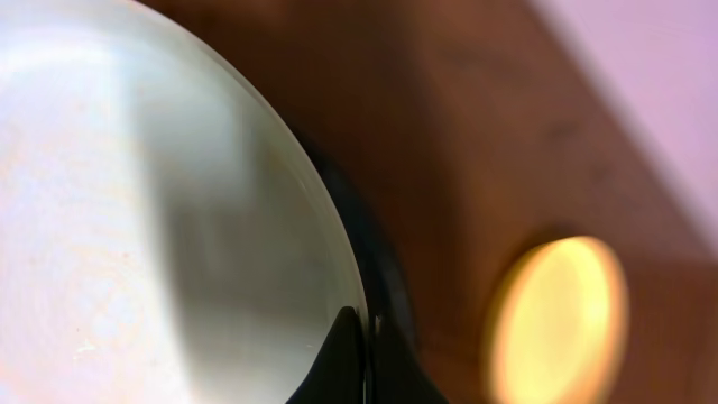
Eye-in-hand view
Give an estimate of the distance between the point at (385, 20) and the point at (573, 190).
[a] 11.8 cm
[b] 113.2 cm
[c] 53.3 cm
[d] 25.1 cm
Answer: [d] 25.1 cm
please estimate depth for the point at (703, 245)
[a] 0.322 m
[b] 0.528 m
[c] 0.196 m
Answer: [b] 0.528 m
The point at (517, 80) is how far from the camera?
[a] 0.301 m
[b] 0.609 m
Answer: [a] 0.301 m
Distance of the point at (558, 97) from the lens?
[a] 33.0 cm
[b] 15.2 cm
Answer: [a] 33.0 cm
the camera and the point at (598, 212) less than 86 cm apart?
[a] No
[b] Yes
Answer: [b] Yes
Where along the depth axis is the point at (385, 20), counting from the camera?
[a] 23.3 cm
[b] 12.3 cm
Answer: [a] 23.3 cm
